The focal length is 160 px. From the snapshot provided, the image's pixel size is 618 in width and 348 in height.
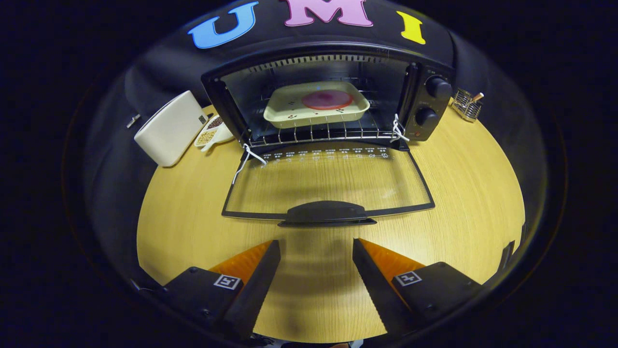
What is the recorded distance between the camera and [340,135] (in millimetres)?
224

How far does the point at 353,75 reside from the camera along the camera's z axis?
320mm

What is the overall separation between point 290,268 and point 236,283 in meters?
0.13

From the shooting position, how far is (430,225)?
17.3cm

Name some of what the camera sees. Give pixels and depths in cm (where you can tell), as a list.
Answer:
- white boxy appliance (169, 128)
- small white divided dish (211, 133): 31.1 cm
- pale wooden table (458, 193)
- lowered glass door (328, 181)
- black toaster oven (429, 104): 15.8 cm
- flat reddish food (327, 99): 22.1 cm

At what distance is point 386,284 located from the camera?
6.5 cm

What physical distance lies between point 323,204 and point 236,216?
0.13 meters

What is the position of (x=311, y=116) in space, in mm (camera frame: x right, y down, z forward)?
(-3, -98, 197)

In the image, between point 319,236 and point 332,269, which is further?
point 319,236

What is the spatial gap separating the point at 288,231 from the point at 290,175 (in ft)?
0.33

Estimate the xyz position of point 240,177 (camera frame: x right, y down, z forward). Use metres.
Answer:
(-0.130, -0.005, 0.261)

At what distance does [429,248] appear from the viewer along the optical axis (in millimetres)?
155

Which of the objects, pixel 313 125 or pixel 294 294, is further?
pixel 313 125

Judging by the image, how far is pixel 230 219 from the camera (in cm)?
21.9

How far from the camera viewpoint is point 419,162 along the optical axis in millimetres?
232

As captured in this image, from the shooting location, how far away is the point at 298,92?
242 millimetres

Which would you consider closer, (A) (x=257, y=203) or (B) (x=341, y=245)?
(B) (x=341, y=245)

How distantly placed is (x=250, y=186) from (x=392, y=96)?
0.29 m
